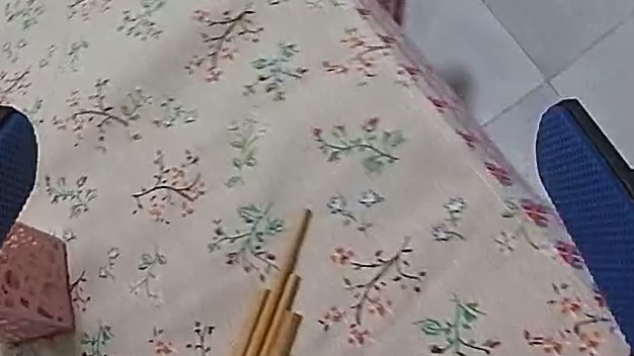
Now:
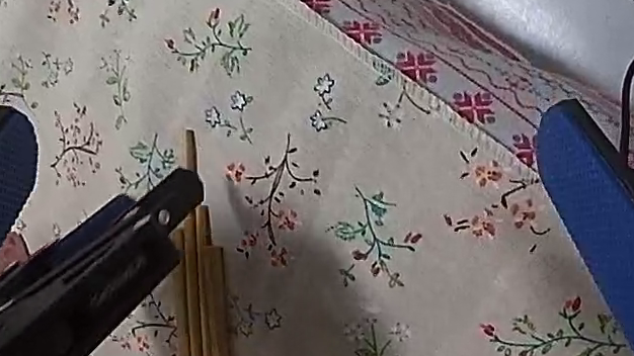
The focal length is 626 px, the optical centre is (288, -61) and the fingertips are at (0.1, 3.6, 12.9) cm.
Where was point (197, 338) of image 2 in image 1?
out of view
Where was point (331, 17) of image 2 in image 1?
[477, 155]
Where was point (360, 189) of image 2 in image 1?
[457, 295]
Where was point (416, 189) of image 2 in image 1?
[507, 305]
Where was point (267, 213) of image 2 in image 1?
[362, 297]
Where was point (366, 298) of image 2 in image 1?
out of view
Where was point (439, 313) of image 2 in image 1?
out of view
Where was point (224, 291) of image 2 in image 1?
[286, 353]
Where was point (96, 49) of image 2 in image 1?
[229, 112]
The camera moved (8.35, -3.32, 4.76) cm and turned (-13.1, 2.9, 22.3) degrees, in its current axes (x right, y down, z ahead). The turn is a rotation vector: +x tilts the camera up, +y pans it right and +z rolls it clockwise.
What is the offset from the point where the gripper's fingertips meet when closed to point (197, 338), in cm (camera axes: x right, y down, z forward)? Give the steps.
Match in image 1: out of view, so can't triangulate
Depth ≈ 25.9 cm
Right of the camera ≈ -4.4 cm
Down from the camera ≈ 19.6 cm
Offset = (right, down, depth) − fingertips = (-4.4, 19.6, 25.9) − (0.1, 3.6, 12.9) = (-4.5, 16.0, 13.0) cm
Between the fingers? no
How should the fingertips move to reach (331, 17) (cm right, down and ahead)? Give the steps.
Match in image 1: (477, 155)
Lens distortion: too large to triangulate
Depth ≈ 26.3 cm
Right of the camera = (x − centre x) × depth / focal length = (331 − 288) × 26.3 / 626 = 1.8 cm
Down from the camera = (y − centre y) × depth / focal length = (17 − (-61)) × 26.3 / 626 = 3.3 cm
Offset = (right, down, depth) − fingertips = (1.8, 3.3, 26.3) − (0.1, 3.6, 12.9) = (1.7, -0.3, 13.4) cm
Between the fingers? no
